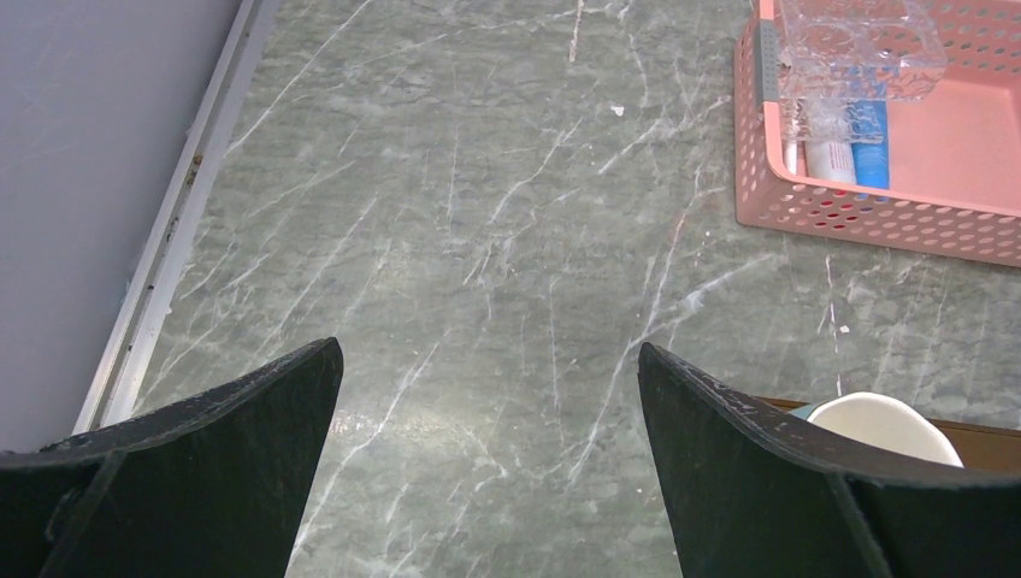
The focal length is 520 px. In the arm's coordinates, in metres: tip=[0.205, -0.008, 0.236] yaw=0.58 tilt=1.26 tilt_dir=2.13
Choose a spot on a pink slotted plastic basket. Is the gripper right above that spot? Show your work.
Pink slotted plastic basket: at (948, 210)
Spot straight below the gripper: (473, 436)
Offset right in the picture: about 0.320 m
Offset up in the picture: about 0.149 m
Picture right, in the arm's axes = (cos(yaw), sin(yaw)) = (cos(0.58), sin(0.58)) = (0.836, 0.548)
Picture up, in the arm's axes = (-sin(yaw), cos(yaw)) = (-0.548, 0.836)
Move = offset right * picture right + offset up * picture up = 0.320 * (0.836, 0.548) + 0.149 * (-0.548, 0.836) = (0.186, 0.300) m
New position = tip + move = (0.205, -0.008) + (0.186, 0.300) = (0.391, 0.292) m
Length of the move = sqrt(0.186^2 + 0.300^2) = 0.353 m
Lined up (within 0.02 m)? 0.353 >= 0.02, so no
